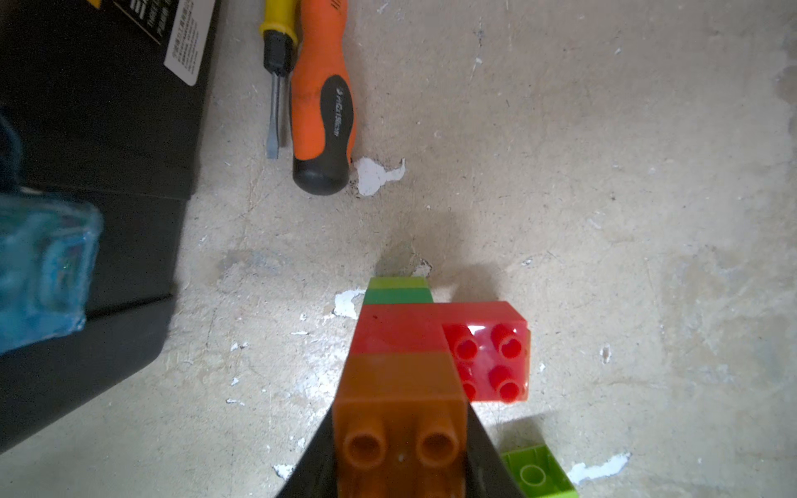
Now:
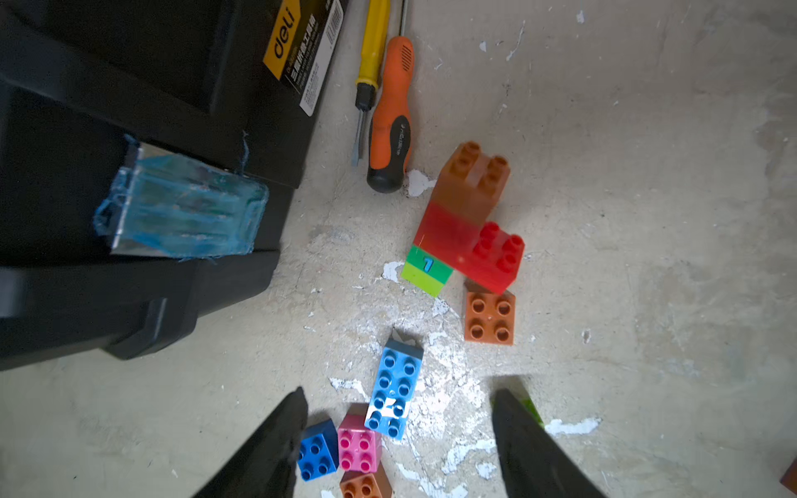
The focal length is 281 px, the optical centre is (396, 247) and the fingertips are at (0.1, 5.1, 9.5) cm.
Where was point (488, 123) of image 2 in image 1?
[459, 86]
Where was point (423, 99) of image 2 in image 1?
[366, 55]
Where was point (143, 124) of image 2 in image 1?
out of view
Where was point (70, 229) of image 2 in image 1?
out of view
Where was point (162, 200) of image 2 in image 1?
out of view
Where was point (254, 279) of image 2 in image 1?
[124, 353]
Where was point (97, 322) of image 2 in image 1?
out of view
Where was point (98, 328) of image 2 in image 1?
out of view
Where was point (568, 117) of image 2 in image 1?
[562, 72]
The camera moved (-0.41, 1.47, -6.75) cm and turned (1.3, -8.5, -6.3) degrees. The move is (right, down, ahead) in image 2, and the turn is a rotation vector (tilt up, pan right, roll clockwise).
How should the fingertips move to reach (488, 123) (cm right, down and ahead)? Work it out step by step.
Match in image 1: (459, 86)
Lens distortion: small
With the camera's turn undone = (459, 86) rotated by (-1.3, 8.5, 6.3) degrees = (521, 97)
Disparity in x = 521 - 488 = 33 px
Pixels from centre = 521 - 396 = 125 px
Depth = (focal length × move right - pixels from centre × move ahead) / disparity = (281 × (-0.41) - 125 × (-6.75)) / 33 = (-115.21 - (-843.75)) / 33 = 728.54 / 33 = 22.1 cm
Right of the camera ≈ 7.2 cm
Down from the camera ≈ -9.1 cm
From the fingertips = (right, down, depth) - fingertips = (7.2, -9.1, 22.1) - (0.1, 5.1, 9.5) = (7.1, -14.2, 12.6) cm
Is that point where the fingertips would close? no
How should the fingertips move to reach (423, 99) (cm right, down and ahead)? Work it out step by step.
Match in image 1: (366, 55)
Lens distortion: small
With the camera's turn undone = (366, 55) rotated by (-1.3, 8.5, 6.3) degrees = (428, 64)
Disparity in y = 64 - 99 = -35 px
Pixels from centre = 64 - 247 = -183 px
Depth = (focal length × move down - pixels from centre × move ahead) / disparity = (281 × 1.47 - (-183) × (-6.75)) / (-35) = (413.07 - 1235.25) / (-35) = -822.18 / (-35) = 23.5 cm
Right of the camera ≈ 2.2 cm
Down from the camera ≈ -11.7 cm
From the fingertips = (right, down, depth) - fingertips = (2.2, -11.7, 23.5) - (0.1, 5.1, 9.5) = (2.1, -16.8, 14.0) cm
Is that point where the fingertips would close? no
